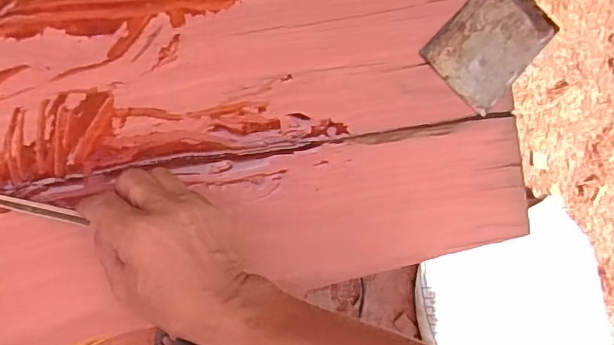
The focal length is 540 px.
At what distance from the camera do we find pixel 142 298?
318mm

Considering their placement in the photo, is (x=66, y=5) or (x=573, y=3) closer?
(x=66, y=5)

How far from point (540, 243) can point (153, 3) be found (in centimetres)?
157.9

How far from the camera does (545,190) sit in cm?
167.7

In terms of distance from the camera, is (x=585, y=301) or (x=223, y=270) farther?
(x=585, y=301)

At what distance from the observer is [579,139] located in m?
1.677

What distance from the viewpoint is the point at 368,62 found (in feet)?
1.564

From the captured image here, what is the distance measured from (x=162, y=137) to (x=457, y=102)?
0.828ft

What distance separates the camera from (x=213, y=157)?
42.8 cm

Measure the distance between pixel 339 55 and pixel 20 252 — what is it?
0.301 metres

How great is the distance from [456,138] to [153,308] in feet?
0.972

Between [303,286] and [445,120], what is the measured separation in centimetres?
18.7

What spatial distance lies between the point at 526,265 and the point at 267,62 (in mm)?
1536

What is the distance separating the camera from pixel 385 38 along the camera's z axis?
485 mm

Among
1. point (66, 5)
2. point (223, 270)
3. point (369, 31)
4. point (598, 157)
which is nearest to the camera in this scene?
point (223, 270)

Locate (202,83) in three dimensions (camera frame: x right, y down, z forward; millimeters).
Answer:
(-85, -70, 436)

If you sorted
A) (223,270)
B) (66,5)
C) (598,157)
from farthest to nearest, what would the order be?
(598,157)
(66,5)
(223,270)

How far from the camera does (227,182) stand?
42.7 cm

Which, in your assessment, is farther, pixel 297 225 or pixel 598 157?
pixel 598 157

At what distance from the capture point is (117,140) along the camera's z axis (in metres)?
0.412

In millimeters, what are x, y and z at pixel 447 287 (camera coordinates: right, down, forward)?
(466, 396, 1835)

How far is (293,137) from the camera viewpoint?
0.448 metres

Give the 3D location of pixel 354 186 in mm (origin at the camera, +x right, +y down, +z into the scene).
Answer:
(38, 13, 459)
